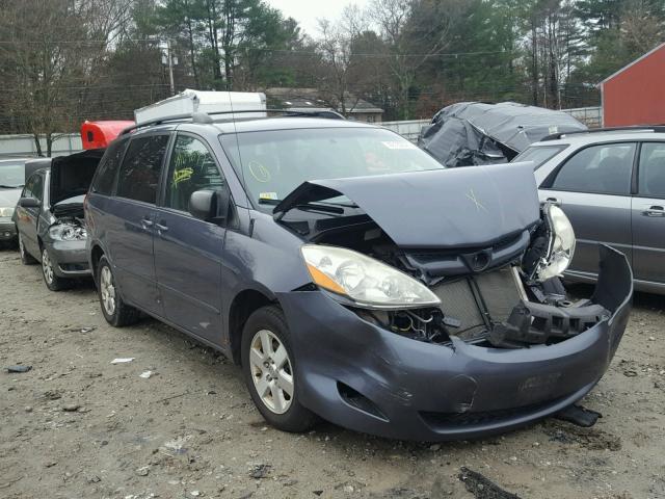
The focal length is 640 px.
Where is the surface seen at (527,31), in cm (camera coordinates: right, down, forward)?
(1646, -1839, 5441)

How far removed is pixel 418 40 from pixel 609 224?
158 feet

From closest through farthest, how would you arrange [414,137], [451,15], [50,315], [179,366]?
[179,366]
[50,315]
[414,137]
[451,15]

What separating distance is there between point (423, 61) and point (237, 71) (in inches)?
614

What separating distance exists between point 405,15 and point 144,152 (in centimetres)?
4911

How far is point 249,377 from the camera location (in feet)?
12.0

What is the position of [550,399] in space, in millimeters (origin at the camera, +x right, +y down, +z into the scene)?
(1067, 736, 3156)

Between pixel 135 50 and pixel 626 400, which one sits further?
pixel 135 50

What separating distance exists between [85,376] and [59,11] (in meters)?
28.5

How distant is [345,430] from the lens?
352 cm

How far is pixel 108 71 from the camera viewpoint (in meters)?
36.4

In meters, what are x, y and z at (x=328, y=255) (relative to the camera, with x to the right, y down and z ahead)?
(-0.02, 0.03, 3.10)

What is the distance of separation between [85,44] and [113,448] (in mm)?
30792

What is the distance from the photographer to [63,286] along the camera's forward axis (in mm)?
8055

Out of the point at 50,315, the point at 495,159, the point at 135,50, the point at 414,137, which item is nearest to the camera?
the point at 50,315

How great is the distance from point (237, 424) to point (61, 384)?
1.68m

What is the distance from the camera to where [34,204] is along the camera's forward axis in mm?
8203

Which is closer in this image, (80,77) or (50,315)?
(50,315)

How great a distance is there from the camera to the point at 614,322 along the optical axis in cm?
330

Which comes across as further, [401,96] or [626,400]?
[401,96]

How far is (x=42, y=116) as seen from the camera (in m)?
30.4

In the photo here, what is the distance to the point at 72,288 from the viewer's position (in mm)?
8227

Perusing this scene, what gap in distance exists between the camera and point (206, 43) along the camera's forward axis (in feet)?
146
